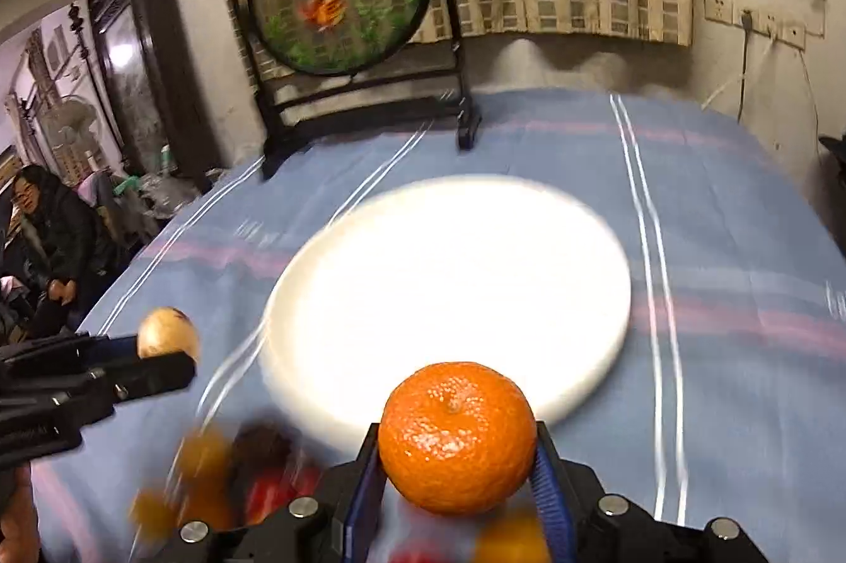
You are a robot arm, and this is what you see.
Question: Looking at the picture, what's the actual width of the small orange fruit at (456, 436)? Report lengths in m. Just the number.
Answer: 0.042

Question: Judging from the image, how far is the small orange fruit at (456, 436) from the white round plate at (502, 274)? Report lengths in m. Just the number.
Answer: 0.210

